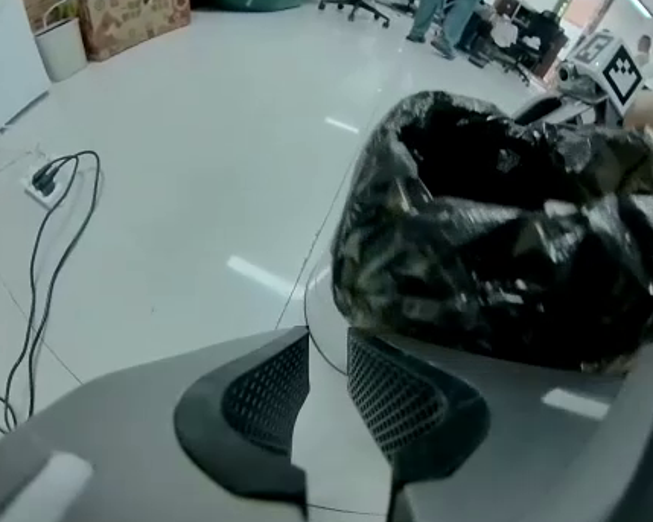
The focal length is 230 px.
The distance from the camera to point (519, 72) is 205 centimetres.
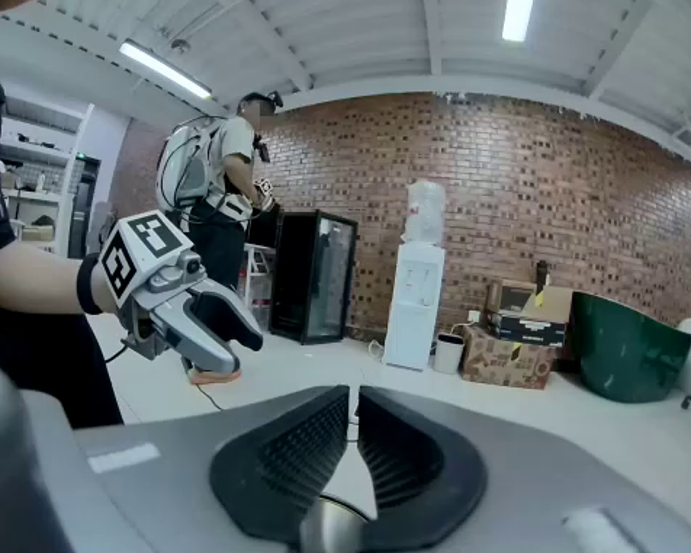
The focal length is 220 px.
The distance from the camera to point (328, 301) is 182 centimetres.
